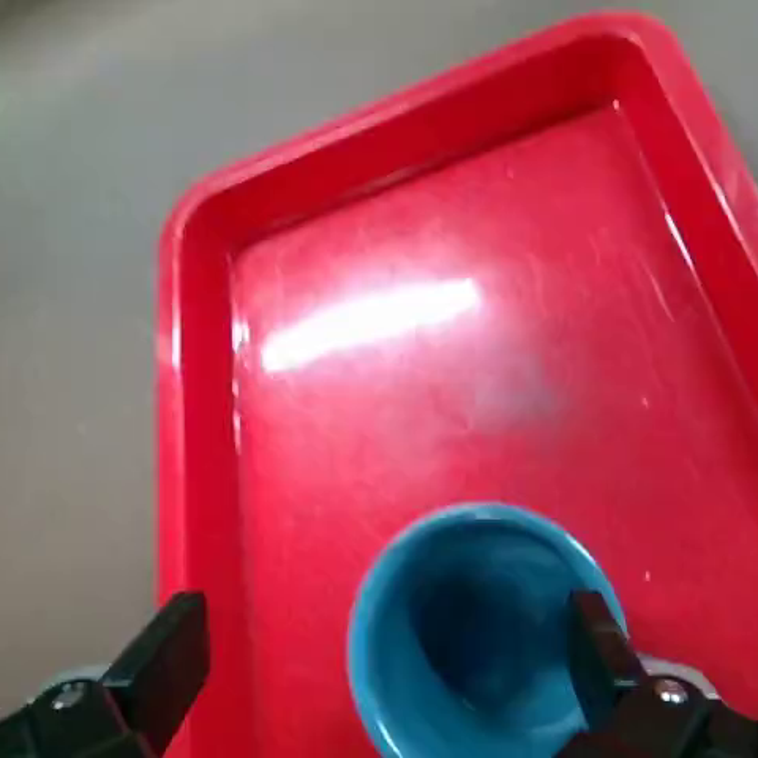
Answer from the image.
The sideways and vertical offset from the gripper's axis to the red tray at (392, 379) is 8 mm left and 41 mm up.
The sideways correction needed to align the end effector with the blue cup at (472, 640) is 25 mm right.
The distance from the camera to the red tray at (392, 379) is 276 mm.
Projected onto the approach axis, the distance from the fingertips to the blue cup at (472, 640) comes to 60 mm.
